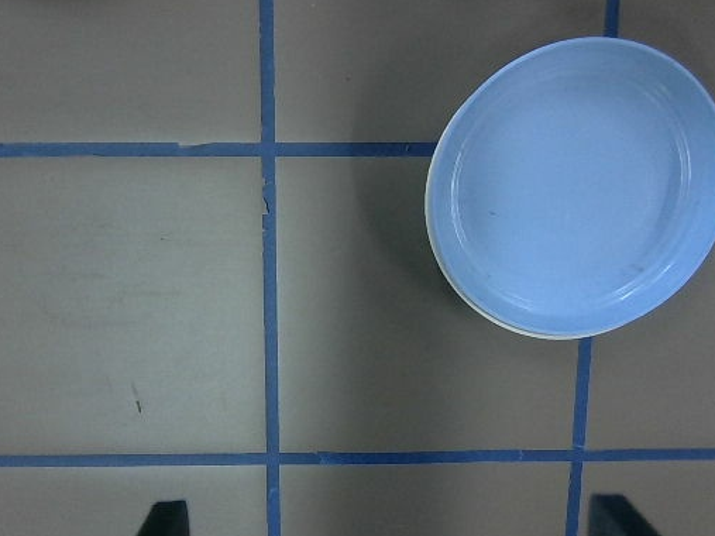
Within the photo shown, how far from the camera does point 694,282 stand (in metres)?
0.505

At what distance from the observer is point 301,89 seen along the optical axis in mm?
466

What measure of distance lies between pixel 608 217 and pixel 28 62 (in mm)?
428

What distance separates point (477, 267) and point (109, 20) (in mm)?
313

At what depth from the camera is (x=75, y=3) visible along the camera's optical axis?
44.7 centimetres

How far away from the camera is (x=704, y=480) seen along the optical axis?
1.748ft

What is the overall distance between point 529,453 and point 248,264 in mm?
266

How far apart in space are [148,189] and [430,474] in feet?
1.014

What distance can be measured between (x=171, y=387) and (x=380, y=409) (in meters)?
0.162

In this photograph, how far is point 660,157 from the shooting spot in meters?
0.476

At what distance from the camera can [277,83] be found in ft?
1.522

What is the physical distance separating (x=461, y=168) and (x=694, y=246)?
175 mm

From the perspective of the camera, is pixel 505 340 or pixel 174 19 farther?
pixel 505 340

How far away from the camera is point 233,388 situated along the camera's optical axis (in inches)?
19.70

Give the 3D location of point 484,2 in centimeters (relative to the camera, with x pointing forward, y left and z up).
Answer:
(46.2, -8.8, 18.5)

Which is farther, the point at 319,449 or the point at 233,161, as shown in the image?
the point at 319,449

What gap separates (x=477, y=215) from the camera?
1.572 ft

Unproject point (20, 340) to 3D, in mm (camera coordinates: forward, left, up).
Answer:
(484, 255, -55)

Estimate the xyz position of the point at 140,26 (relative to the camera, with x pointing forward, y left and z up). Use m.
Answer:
(0.452, 0.151, 0.168)

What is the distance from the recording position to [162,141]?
466mm
